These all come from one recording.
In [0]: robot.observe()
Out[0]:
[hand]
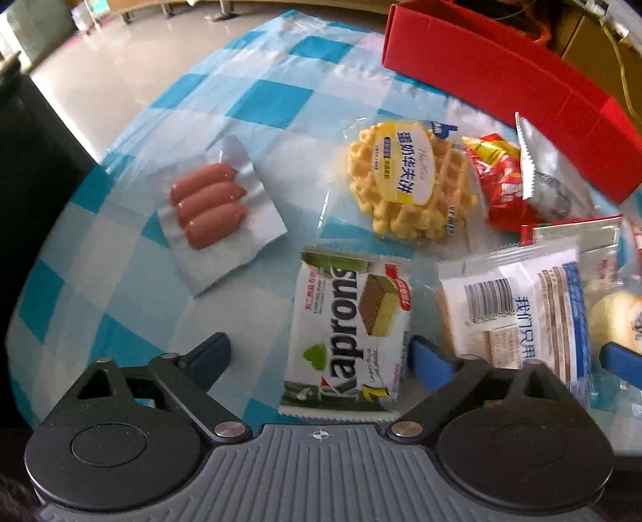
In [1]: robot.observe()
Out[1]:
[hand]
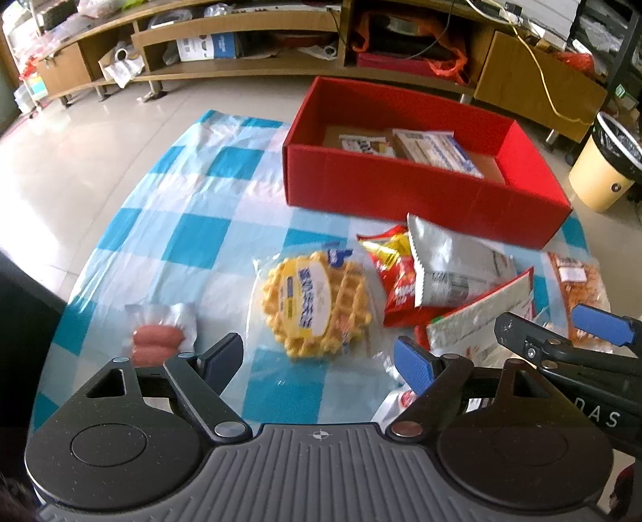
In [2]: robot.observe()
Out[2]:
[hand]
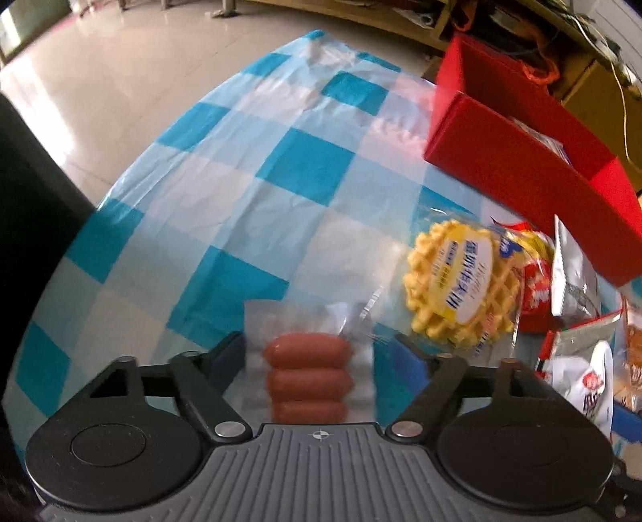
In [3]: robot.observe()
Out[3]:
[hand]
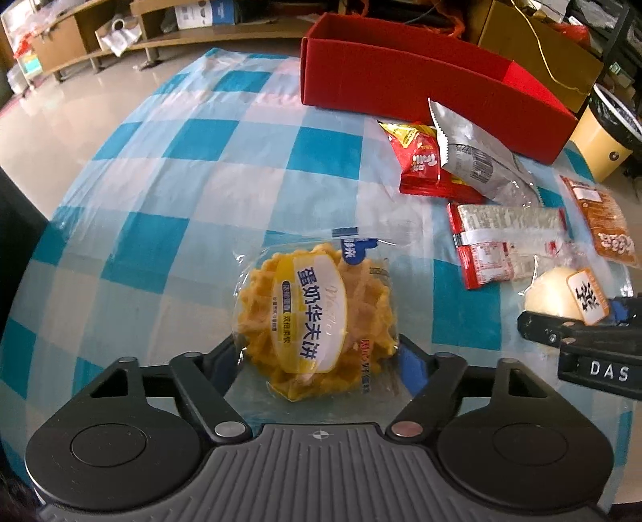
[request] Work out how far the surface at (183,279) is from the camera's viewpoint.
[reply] Its depth is about 17.0 centimetres.
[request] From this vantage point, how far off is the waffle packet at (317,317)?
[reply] I'd say 13.0 centimetres.
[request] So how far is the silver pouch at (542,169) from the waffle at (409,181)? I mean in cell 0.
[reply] That's roughly 9.5 centimetres.
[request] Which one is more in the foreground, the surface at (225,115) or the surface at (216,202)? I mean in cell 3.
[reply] Pretty sure it's the surface at (216,202).
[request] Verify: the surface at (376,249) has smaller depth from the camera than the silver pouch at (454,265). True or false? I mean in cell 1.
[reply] false
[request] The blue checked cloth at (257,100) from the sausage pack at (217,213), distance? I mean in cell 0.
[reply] Approximately 11.7 centimetres.
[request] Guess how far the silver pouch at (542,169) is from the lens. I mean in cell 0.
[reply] 14.5 centimetres, roughly.
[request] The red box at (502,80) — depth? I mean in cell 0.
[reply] 18.0 centimetres, roughly.
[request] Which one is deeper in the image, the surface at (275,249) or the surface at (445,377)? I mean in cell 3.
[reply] That would be the surface at (275,249).
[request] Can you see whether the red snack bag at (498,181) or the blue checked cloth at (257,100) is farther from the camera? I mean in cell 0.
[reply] It's the blue checked cloth.
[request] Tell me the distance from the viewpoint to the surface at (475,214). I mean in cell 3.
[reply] 18.6 centimetres.
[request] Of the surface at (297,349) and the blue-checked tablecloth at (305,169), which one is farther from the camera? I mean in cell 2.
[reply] The blue-checked tablecloth at (305,169), it's more distant.
